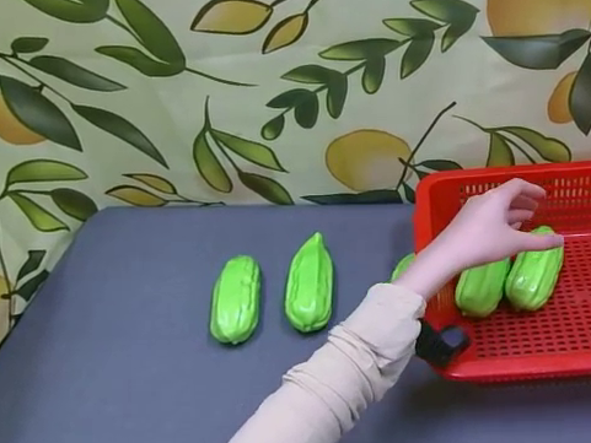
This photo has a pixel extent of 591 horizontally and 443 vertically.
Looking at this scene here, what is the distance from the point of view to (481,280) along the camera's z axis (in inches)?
22.98

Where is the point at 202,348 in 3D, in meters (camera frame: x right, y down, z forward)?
(-0.093, 0.148, 0.677)

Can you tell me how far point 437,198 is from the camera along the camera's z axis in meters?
0.62

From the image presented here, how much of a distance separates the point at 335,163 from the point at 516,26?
1.010ft

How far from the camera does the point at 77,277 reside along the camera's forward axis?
78.8cm

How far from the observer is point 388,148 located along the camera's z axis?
2.240 feet

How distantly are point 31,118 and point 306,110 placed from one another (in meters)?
0.31

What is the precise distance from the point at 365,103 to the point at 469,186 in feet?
0.52

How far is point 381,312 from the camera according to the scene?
0.42 meters

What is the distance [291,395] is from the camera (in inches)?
15.89

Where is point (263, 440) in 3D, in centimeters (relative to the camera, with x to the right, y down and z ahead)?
(-1.6, 14.9, 39.0)

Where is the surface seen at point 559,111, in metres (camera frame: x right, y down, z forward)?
(0.281, -0.130, 0.564)

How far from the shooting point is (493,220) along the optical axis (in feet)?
1.49

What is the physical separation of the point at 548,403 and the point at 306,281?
0.28m

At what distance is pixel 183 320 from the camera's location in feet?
2.32

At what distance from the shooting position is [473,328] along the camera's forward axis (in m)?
0.60

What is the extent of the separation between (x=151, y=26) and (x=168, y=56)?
0.04 m
